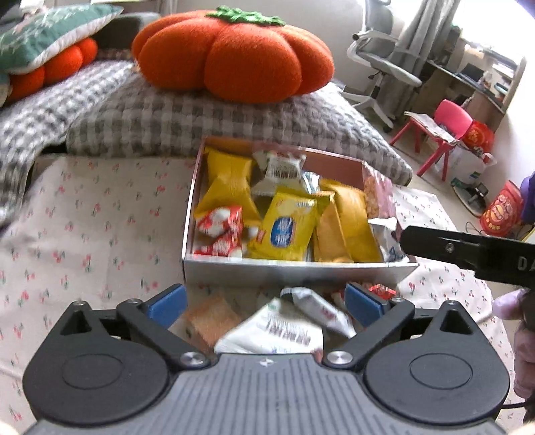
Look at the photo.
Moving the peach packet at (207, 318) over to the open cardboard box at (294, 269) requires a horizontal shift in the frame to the right.
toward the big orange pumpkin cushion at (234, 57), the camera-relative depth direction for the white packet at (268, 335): farther
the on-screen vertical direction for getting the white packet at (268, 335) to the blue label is up
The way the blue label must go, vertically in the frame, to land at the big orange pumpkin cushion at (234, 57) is up.
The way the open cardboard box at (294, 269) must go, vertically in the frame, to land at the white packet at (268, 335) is down.
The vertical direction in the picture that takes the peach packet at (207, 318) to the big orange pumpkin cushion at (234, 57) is up.
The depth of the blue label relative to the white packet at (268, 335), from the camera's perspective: farther.
